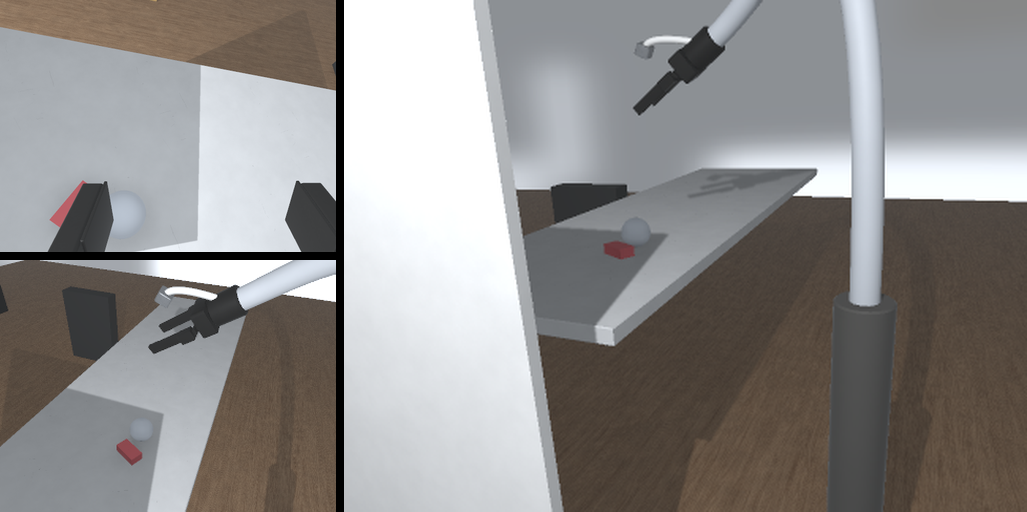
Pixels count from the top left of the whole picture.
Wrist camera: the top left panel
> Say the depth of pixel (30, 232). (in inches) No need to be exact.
14in.
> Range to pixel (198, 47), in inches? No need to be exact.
64in.
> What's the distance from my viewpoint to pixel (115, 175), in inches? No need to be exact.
16in.
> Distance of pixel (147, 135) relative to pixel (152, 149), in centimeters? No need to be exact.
3cm.
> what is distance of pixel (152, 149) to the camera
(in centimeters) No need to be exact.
43cm.
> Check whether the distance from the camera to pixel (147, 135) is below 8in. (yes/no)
No.
